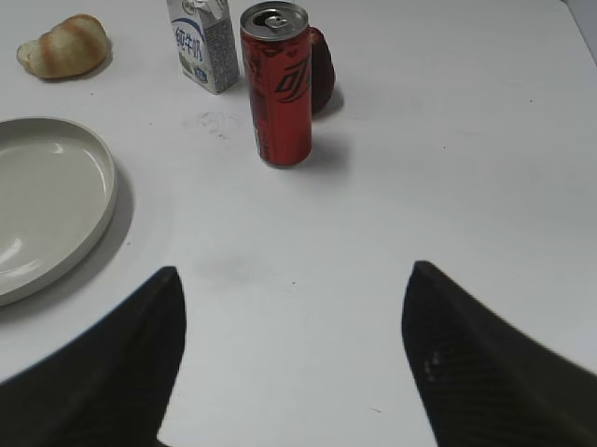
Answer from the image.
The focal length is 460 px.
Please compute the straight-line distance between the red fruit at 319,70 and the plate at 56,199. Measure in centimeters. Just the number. 27.4
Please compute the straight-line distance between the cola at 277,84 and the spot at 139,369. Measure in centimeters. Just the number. 30.2
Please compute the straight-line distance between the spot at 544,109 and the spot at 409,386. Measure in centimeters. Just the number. 33.1
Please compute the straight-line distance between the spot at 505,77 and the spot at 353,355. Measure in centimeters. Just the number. 36.5
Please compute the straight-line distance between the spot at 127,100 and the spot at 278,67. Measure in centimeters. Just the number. 23.8
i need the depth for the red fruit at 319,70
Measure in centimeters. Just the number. 45.0
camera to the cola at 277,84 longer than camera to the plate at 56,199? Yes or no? No.
